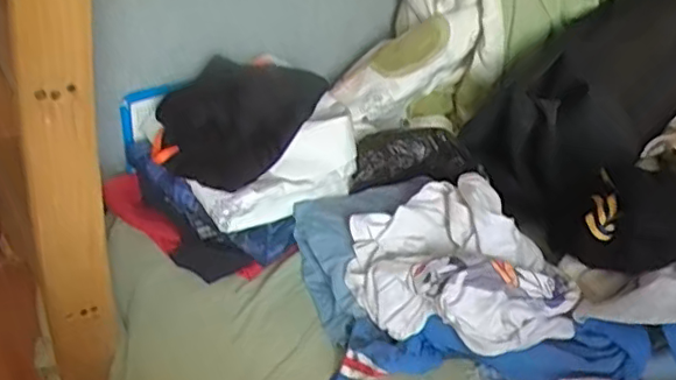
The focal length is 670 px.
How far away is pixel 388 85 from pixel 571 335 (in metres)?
0.426

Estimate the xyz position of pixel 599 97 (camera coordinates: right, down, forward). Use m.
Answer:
(0.370, -0.131, 0.948)

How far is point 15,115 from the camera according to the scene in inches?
29.28

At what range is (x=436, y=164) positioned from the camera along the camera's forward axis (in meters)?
0.910

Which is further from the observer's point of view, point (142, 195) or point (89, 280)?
point (142, 195)

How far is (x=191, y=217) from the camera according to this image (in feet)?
2.796

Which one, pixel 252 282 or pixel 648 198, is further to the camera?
pixel 252 282

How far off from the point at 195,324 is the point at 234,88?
283 millimetres

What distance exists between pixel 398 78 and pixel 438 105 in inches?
4.17

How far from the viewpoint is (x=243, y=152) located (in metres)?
0.874

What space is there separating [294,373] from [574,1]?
0.664m

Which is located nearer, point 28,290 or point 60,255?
point 60,255

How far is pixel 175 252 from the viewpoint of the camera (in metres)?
0.833

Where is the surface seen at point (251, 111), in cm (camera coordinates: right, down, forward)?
(-10.8, -9.8, 83.7)

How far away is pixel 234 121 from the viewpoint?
83.9cm

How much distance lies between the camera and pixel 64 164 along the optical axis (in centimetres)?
62.4

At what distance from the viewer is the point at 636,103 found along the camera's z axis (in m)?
0.998

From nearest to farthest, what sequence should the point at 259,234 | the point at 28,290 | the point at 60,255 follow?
the point at 60,255
the point at 259,234
the point at 28,290

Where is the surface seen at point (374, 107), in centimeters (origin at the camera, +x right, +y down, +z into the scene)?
(5.2, -11.7, 95.5)

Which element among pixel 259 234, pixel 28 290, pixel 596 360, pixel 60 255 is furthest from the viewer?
pixel 28 290

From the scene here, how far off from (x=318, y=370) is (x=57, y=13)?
44.0 centimetres

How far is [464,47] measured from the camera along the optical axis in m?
0.979

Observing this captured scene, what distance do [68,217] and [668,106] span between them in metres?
0.866
